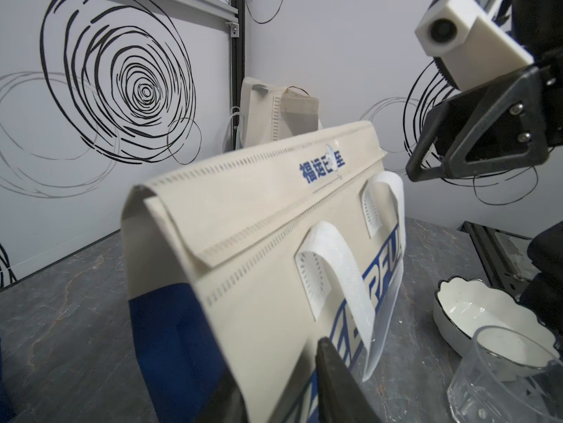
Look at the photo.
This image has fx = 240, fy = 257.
Input: Checking: how far is the surface at <345, 70> from my camera right now?
Output: 635 mm.
Input: How long would a straight line from the surface at <10, 17> to the surface at <32, 398> be?
Output: 454 mm.
Input: Along the optical axis, what's the offset from the surface at <32, 398> to the surface at <138, 127>?
Output: 287 mm.
Input: Please determine whether the surface at <216, 163> is closer to the camera than the surface at <437, 345>.
Output: Yes.
Input: Tell me how far into the scene the surface at <10, 17> sits, measured from the camera.
Output: 331 mm.
